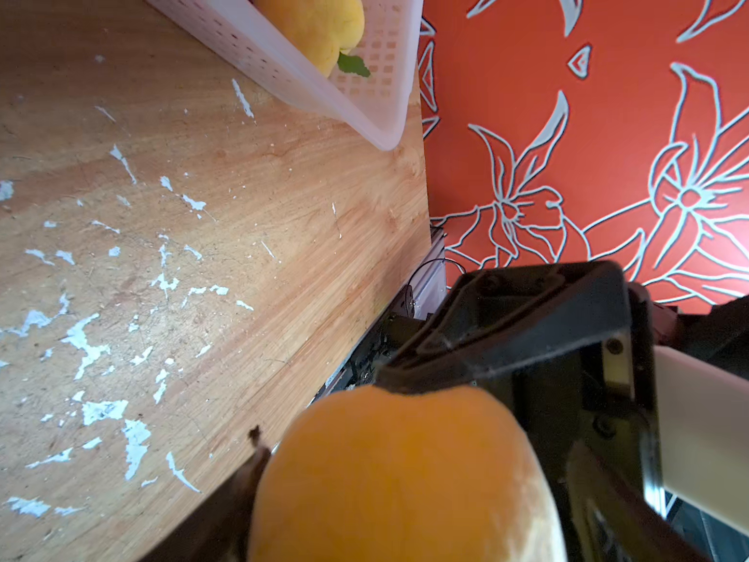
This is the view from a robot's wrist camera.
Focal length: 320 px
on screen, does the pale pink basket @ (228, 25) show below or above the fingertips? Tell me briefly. In the camera image, the pale pink basket @ (228, 25) is above the fingertips.
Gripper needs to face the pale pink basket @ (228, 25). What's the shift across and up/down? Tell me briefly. That's 80mm to the left and 117mm up.
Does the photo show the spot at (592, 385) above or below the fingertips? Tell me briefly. In the photo, the spot at (592, 385) is above the fingertips.
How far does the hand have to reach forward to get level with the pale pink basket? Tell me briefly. That'd be 110mm.
